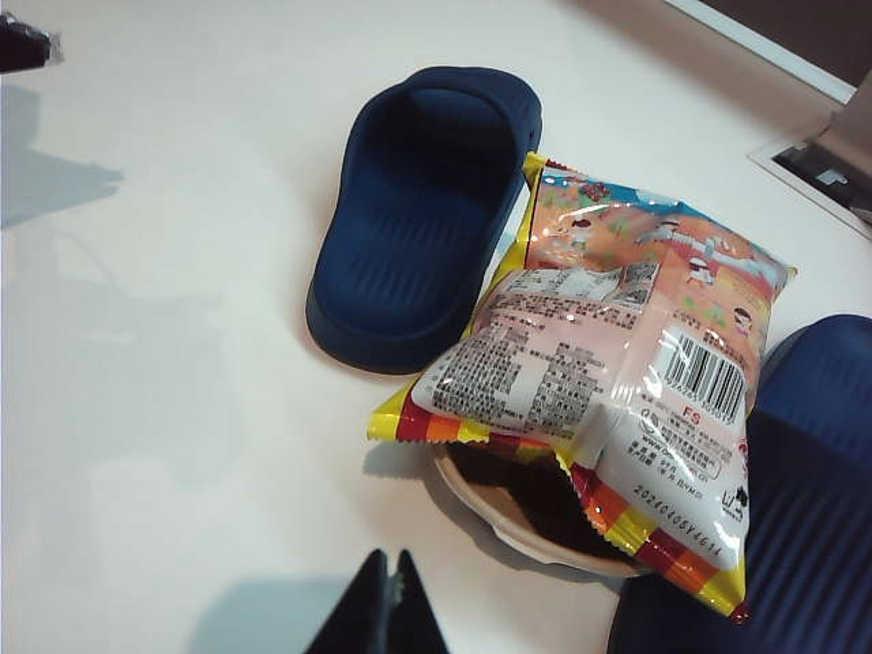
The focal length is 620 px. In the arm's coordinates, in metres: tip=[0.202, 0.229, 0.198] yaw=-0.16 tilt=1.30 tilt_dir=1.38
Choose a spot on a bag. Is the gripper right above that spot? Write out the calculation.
Bag: pixel (613, 368)
Spot straight below the gripper: below the picture
Error right in the picture ≈ 0.071 m
Error up in the picture ≈ 0.096 m
Picture right, in the arm's axes = (cos(yaw), sin(yaw)) = (cos(-0.16), sin(-0.16)) = (0.987, -0.159)
Picture up, in the arm's axes = (-sin(yaw), cos(yaw)) = (0.159, 0.987)
Move = error right * picture right + error up * picture up = 0.071 * (0.987, -0.159) + 0.096 * (0.159, 0.987) = (0.085, 0.083) m
Target = tip + move = (0.202, 0.229) + (0.085, 0.083) = (0.287, 0.312) m
Length of the move = sqrt(0.085^2 + 0.083^2) = 0.119 m
Lined up (within 0.02 m)? 0.119 >= 0.02, so no
